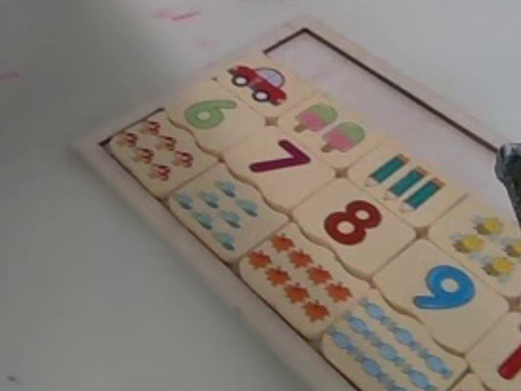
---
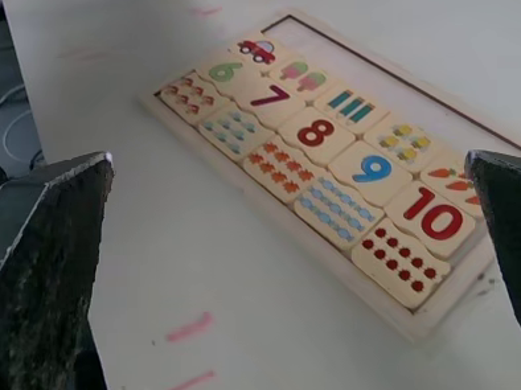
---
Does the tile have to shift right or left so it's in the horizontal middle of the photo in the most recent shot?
Left
